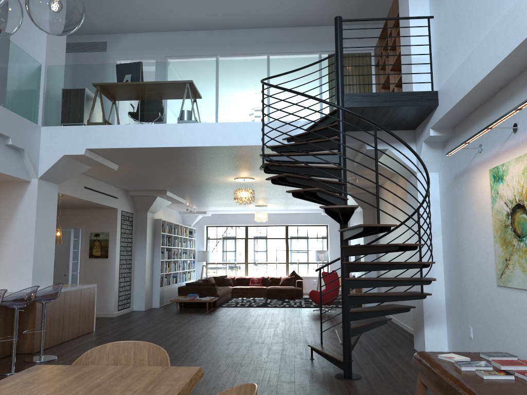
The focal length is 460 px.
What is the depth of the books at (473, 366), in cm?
373.3
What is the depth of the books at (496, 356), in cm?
406.6
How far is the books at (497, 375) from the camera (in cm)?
346.6
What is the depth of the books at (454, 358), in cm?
405.1
